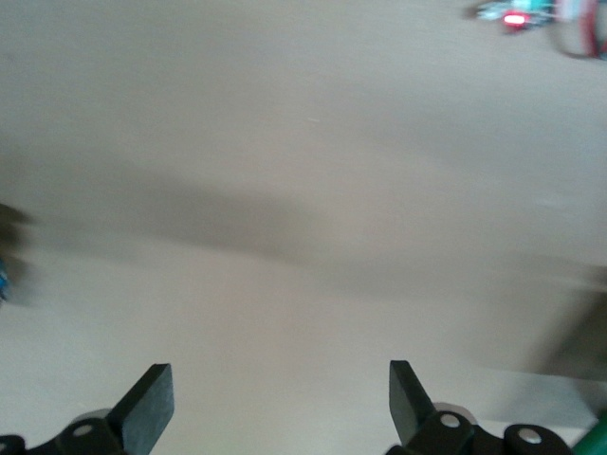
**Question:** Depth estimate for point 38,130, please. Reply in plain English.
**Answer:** Somewhere near 19.9 cm.

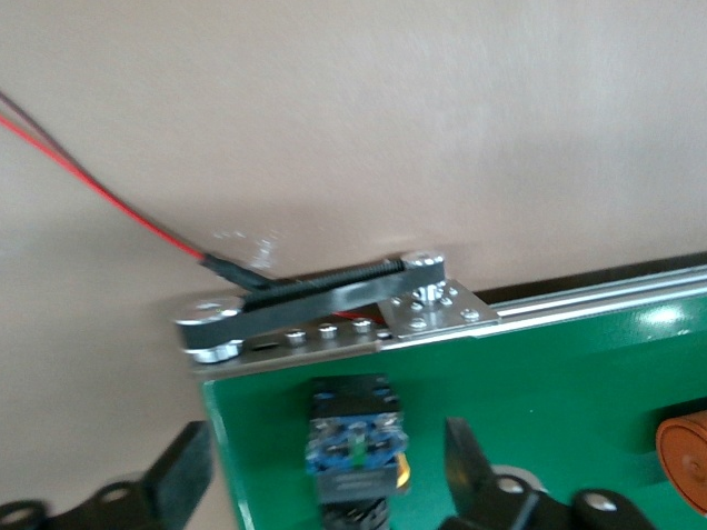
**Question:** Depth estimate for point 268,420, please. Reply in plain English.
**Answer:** Somewhere near 18.5 cm.

